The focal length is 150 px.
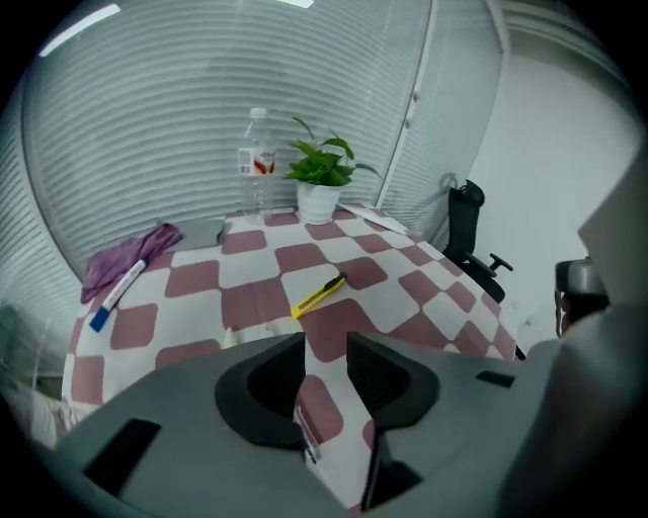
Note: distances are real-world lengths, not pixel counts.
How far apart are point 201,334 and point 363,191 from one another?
2.033ft

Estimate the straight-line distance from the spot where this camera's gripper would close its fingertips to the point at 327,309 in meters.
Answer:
0.09

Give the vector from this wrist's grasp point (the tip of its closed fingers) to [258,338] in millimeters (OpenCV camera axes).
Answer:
(-81, 36, 40)

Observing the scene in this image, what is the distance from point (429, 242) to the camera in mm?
1429

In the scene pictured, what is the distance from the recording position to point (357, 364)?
0.277 ft

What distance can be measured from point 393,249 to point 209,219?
0.45 m

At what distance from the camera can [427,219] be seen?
1.07 meters

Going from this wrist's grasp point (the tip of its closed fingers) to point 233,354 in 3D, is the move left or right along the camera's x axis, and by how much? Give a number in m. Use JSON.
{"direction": "left", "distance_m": 0.052}

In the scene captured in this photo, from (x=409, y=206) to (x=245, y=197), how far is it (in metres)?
0.86

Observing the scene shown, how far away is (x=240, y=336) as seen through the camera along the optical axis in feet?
0.48

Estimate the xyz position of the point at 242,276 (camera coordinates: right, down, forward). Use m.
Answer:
(-0.123, 0.028, 0.210)

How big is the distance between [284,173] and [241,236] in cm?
21.6

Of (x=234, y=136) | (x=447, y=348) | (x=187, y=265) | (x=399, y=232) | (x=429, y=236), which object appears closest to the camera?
(x=447, y=348)

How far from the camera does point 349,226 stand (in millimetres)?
385

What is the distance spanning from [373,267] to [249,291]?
21.0 centimetres

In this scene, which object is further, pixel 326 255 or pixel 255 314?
pixel 326 255

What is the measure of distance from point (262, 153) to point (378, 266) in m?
0.30

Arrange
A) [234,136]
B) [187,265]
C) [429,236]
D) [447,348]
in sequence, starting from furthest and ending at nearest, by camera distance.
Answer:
1. [429,236]
2. [234,136]
3. [187,265]
4. [447,348]

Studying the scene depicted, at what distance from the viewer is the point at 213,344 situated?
0.432ft

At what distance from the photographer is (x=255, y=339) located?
0.15m

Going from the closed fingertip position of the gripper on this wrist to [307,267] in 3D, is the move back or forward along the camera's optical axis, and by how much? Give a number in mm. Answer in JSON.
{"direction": "forward", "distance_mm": 138}

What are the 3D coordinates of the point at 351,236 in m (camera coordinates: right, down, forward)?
(0.062, -0.051, 0.347)

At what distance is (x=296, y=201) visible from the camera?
44.2 cm

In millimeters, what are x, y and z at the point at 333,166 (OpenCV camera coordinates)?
(18, -192, 291)

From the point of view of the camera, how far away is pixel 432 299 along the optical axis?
23.3cm

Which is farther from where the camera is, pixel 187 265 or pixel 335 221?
pixel 335 221

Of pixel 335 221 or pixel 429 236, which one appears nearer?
pixel 335 221
